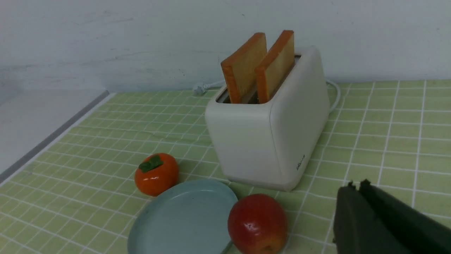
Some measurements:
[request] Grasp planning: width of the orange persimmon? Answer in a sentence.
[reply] The real-world width of the orange persimmon is close to 8.3cm.
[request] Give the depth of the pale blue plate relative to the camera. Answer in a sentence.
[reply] The pale blue plate is at a depth of 54.6cm.
